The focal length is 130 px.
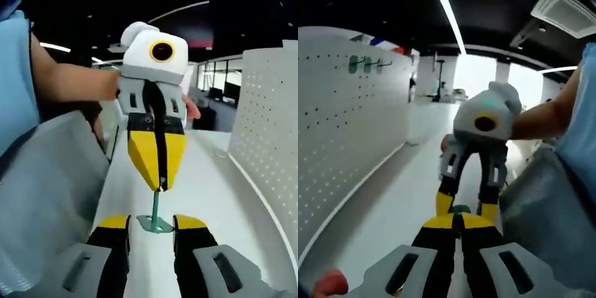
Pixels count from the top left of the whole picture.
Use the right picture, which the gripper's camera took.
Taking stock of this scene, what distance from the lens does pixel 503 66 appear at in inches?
164.85

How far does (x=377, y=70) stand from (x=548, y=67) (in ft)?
18.66

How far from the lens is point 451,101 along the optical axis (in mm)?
3248

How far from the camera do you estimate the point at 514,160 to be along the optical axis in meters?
2.12

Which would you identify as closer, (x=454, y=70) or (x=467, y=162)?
(x=467, y=162)

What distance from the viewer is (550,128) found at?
0.24m

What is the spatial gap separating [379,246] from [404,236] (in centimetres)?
5.8

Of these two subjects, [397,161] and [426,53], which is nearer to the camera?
[397,161]

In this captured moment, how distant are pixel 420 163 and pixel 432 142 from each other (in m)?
0.18

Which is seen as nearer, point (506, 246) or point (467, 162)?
point (506, 246)

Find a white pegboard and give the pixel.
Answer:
[329, 136]

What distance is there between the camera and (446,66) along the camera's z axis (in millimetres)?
4596

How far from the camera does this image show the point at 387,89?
0.36 metres

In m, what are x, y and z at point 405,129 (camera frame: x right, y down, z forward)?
(-0.182, -0.086, 0.556)

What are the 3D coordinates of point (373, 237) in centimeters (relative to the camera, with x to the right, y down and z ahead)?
(-15.0, 17.3, 18.8)

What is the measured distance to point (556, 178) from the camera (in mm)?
187

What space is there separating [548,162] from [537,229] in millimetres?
142

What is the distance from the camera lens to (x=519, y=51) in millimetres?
3117
